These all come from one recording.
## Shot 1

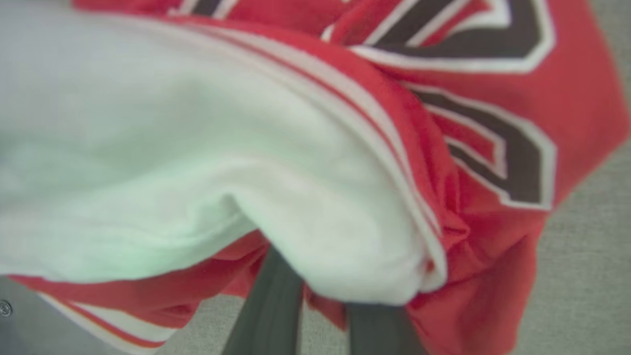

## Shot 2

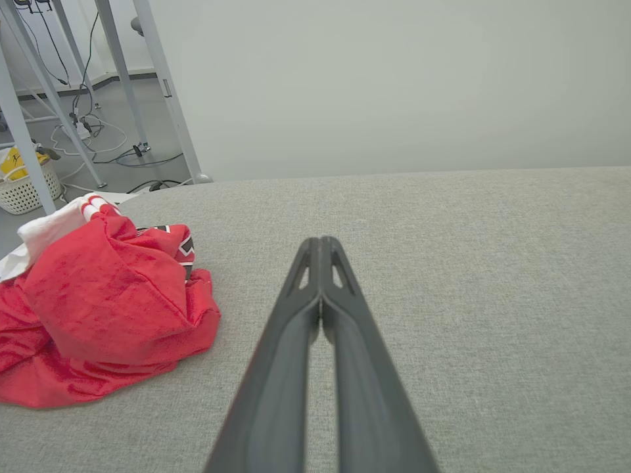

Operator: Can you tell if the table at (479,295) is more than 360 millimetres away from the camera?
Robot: no
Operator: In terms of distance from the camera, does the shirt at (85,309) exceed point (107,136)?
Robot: no
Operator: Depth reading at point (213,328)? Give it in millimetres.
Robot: about 242 millimetres
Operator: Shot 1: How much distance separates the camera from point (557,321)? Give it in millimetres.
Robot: about 109 millimetres
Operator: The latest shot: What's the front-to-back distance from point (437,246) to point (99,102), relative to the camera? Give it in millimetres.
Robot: about 1920 millimetres
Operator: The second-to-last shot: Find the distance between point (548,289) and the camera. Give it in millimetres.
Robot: about 105 millimetres
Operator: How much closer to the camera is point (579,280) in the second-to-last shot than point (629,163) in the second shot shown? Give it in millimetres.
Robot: 526 millimetres
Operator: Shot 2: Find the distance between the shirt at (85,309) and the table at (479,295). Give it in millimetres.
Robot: about 284 millimetres
